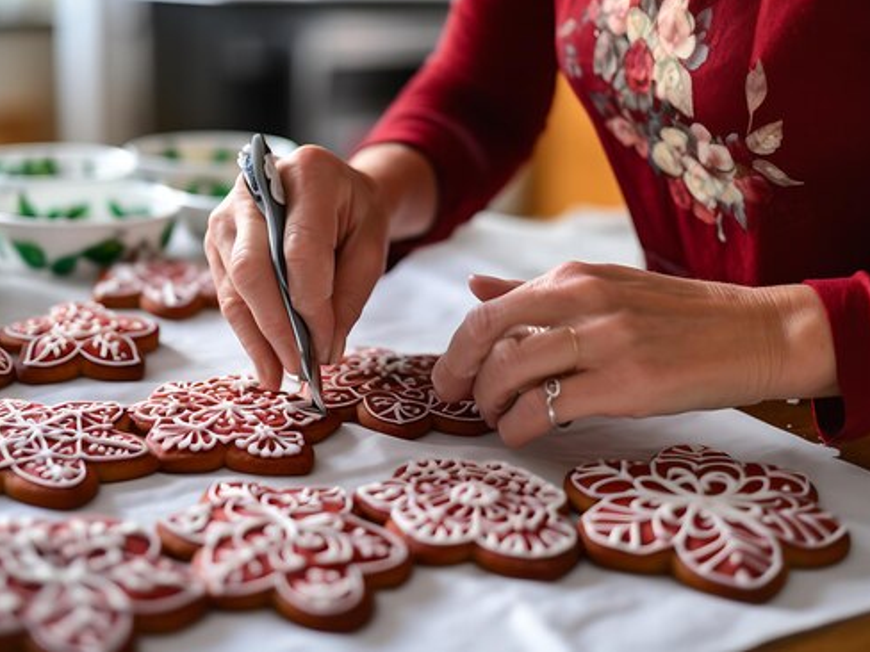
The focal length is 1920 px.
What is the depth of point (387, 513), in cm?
69.6
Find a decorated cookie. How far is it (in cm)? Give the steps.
Position in the image: (705, 521)
Edge pixels: (569, 496), (847, 542)
Apparent size = sqrt((847 - 569)^2 + (542 - 496)^2) = 282 px
True size: about 10.2 cm
Depth = focal length * true size / apparent size = 1920 * 10.2 / 282 = 69.4 cm
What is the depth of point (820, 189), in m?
0.817
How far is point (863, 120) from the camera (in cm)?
79.1
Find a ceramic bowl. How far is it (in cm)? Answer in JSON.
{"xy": [79, 225], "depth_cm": 97.1}
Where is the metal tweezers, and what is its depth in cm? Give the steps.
Position in the image: (277, 223)
Edge pixels: (252, 138), (323, 412)
Apparent size = sqrt((323 - 252)^2 + (412 - 138)^2) = 283 px
True size: about 12.3 cm
Depth = focal length * true size / apparent size = 1920 * 12.3 / 283 = 83.4 cm
